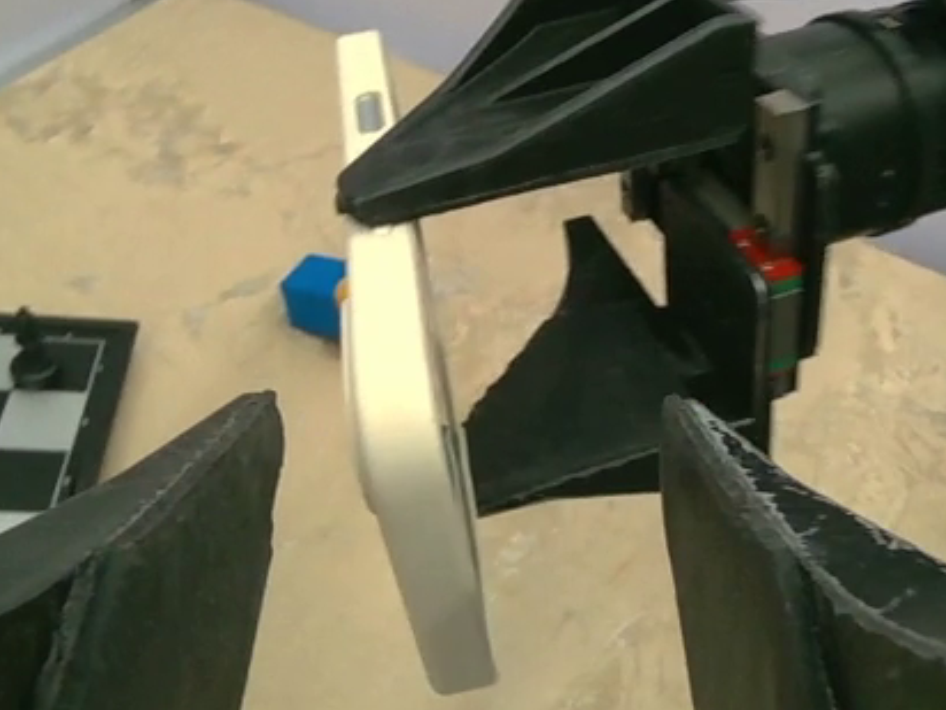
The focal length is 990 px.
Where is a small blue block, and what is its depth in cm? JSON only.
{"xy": [315, 295], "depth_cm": 55.1}
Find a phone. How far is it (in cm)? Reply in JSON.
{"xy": [409, 391], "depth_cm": 14.2}
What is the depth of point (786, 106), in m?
0.20
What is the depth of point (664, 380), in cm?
23.7
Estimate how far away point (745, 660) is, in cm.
9.6
